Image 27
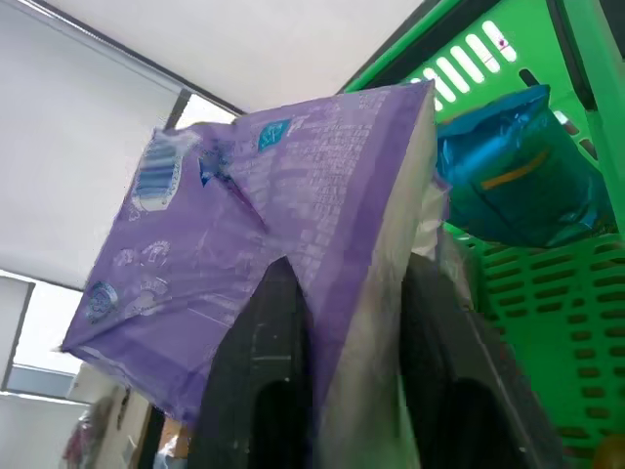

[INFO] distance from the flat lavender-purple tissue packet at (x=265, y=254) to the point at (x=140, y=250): 0.063 meters.
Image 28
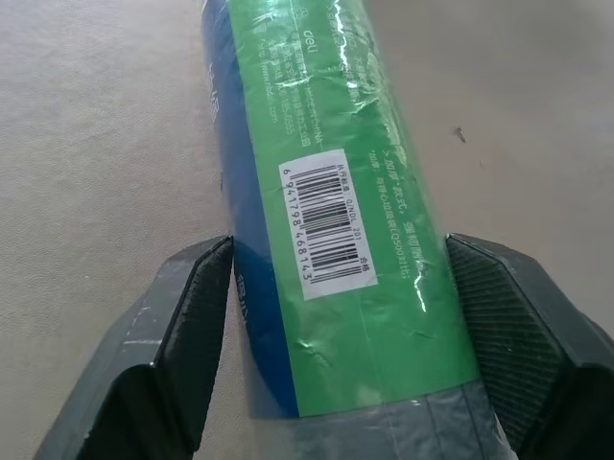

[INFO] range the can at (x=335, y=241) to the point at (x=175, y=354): 0.036 meters.
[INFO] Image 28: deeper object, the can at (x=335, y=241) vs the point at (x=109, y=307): The point at (x=109, y=307).
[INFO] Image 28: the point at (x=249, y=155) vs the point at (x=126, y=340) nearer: The point at (x=126, y=340).
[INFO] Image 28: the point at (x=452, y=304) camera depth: 0.080 meters.
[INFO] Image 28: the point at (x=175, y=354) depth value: 0.061 meters.
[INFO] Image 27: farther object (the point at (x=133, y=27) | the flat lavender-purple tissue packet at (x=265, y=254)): The point at (x=133, y=27).
